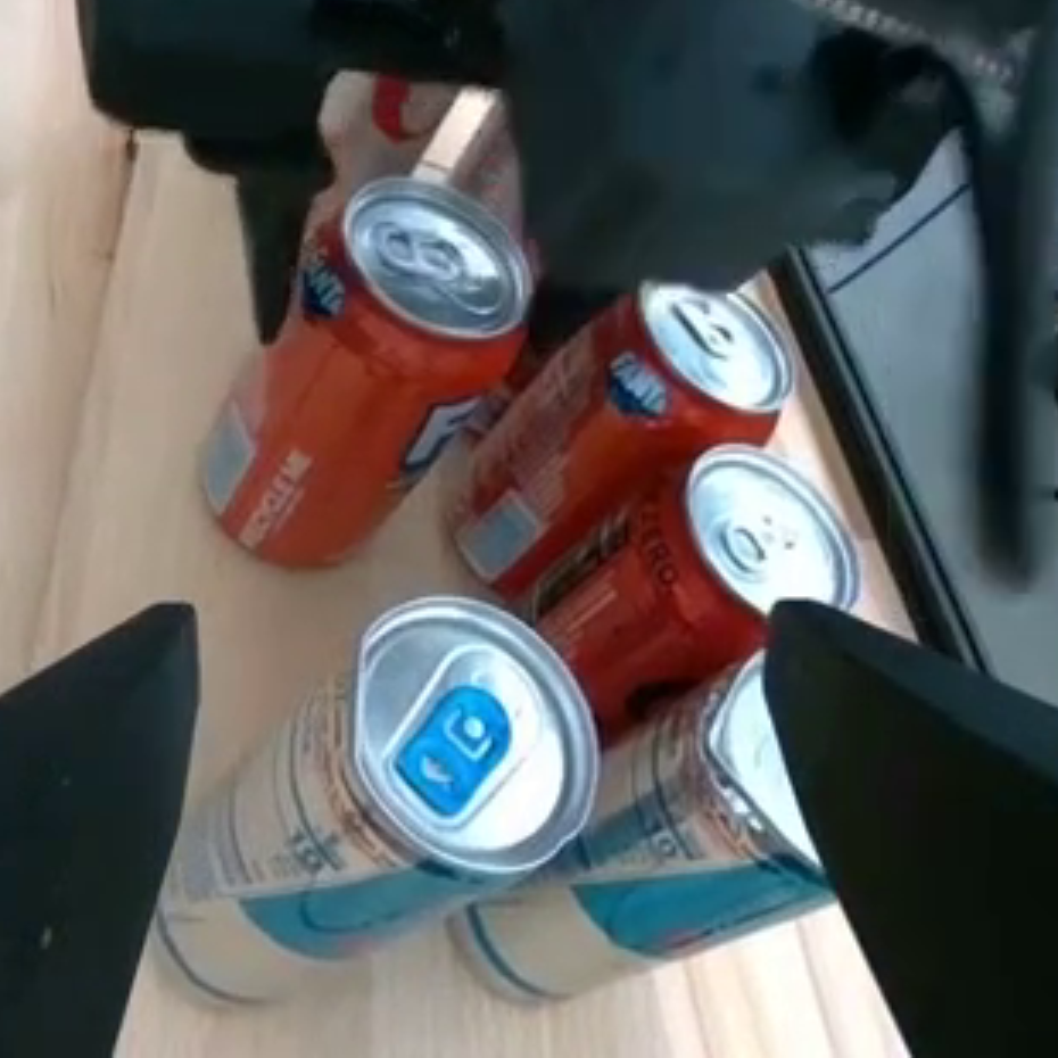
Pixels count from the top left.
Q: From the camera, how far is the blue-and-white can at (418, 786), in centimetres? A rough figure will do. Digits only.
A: 19
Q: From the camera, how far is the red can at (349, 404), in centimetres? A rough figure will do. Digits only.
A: 29
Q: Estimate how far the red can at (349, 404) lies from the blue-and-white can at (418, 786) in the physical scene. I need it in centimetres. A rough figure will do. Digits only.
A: 13
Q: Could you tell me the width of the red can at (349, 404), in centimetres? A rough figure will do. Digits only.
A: 6
